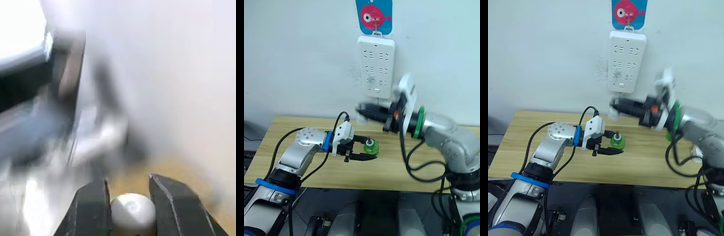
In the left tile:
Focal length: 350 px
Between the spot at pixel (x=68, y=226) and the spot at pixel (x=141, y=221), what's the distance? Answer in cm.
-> 1.8 centimetres
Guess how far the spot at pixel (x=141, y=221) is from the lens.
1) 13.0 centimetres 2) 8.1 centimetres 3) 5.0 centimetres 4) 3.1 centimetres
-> 2
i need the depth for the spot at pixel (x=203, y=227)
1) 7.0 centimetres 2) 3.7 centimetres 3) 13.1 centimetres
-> 1
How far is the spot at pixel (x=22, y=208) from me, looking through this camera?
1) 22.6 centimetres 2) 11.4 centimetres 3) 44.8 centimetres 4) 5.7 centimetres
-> 1
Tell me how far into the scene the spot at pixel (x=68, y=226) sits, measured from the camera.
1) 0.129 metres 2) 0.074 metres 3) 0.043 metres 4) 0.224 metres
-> 2
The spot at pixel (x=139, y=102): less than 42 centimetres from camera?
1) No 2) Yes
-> 1
